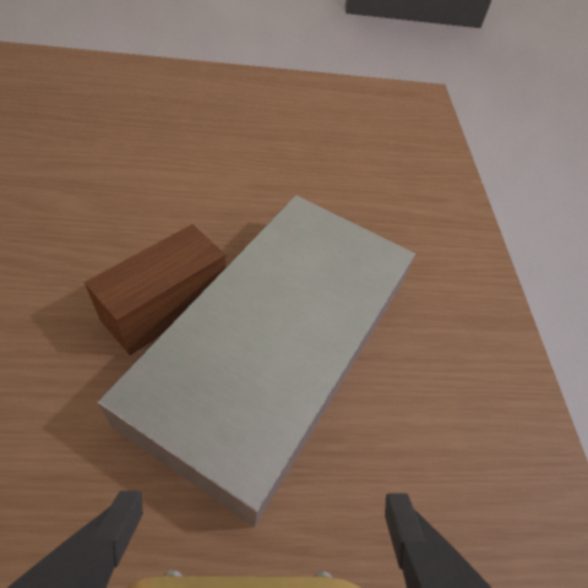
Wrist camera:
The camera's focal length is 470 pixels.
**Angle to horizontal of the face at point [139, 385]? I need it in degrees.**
0

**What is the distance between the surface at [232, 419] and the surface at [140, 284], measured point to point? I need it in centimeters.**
12.7

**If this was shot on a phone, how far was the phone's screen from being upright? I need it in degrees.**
53

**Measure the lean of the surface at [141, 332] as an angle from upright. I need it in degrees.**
0

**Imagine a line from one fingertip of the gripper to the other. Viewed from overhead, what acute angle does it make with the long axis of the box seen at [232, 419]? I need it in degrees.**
59

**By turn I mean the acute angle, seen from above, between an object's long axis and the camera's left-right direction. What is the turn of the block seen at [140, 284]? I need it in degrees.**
44

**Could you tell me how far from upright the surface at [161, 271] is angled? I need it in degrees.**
90

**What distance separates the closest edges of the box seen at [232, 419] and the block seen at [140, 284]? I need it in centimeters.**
0.5

